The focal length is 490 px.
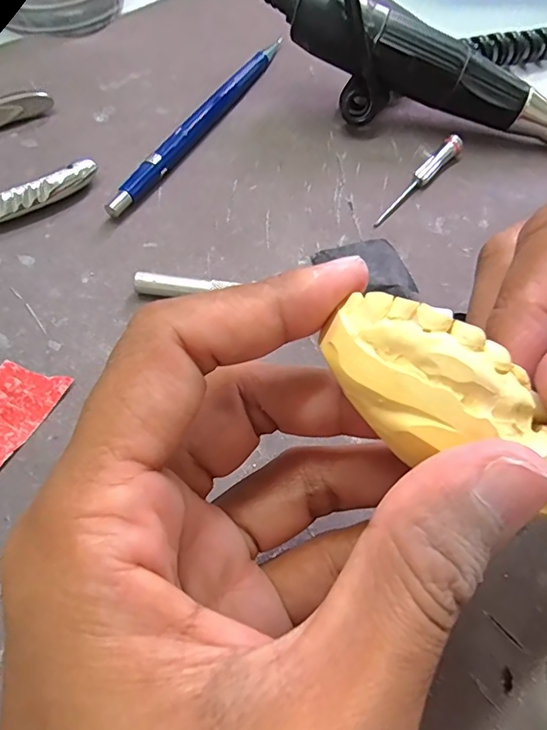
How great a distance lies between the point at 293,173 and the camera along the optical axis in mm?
215

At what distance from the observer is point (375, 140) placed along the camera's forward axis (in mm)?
227

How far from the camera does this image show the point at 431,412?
8.7 cm

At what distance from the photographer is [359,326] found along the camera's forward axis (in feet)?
0.309

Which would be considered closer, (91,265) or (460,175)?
(91,265)

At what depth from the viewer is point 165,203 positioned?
20.4cm

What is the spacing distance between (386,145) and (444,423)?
0.180 metres

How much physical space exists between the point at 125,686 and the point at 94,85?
25.1 cm

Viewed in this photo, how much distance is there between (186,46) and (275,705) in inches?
11.28

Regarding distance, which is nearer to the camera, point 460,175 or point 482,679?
point 482,679

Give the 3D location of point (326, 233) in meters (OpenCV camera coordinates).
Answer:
(0.022, -0.054, 0.200)

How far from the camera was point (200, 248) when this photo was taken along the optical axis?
0.193 m

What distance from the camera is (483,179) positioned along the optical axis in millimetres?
219

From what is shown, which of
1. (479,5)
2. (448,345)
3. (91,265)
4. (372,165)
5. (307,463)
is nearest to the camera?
(448,345)

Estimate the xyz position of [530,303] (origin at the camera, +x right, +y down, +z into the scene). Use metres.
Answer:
(0.055, -0.013, 0.104)

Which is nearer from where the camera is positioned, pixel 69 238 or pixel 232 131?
pixel 69 238

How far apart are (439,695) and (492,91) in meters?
0.224

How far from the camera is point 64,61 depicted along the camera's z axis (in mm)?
238

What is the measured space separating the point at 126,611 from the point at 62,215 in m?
0.171

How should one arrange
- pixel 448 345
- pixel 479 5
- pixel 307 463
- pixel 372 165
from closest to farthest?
1. pixel 448 345
2. pixel 307 463
3. pixel 372 165
4. pixel 479 5

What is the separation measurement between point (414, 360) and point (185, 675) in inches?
2.48

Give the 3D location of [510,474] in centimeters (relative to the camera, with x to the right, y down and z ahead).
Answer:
(3.7, 1.7, 7.6)

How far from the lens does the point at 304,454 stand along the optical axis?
12.0 cm
